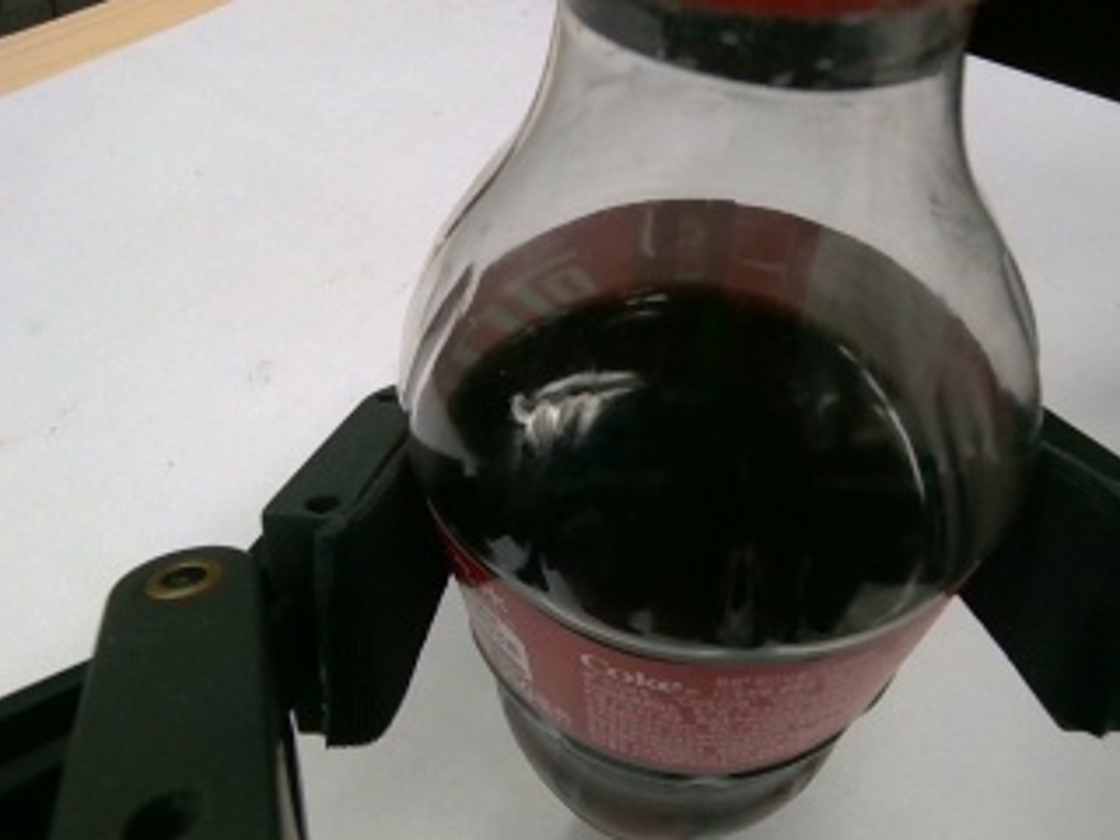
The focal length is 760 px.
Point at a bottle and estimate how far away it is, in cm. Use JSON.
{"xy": [722, 376], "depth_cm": 6.5}
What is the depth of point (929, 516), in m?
0.070
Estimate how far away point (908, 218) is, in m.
0.065
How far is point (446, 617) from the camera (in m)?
0.203
